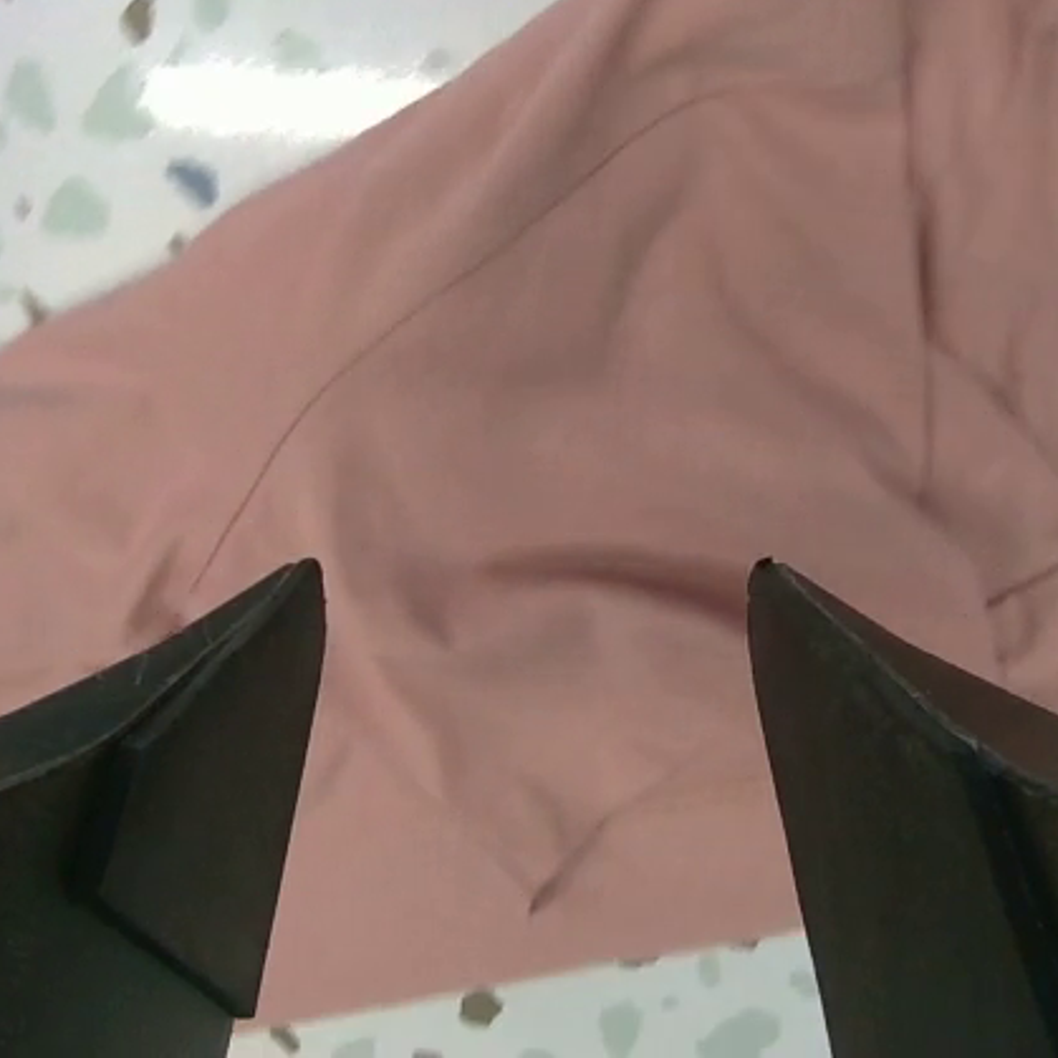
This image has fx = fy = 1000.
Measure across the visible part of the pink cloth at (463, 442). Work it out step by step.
Physical size ≈ 24.2 cm
Endpoints: (380, 128), (600, 958)
Size in pixels = sqrt((600 - 380)^2 + (958 - 128)^2) = 859 px
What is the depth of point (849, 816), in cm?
10.2
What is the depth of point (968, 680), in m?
0.10
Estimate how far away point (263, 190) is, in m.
0.26
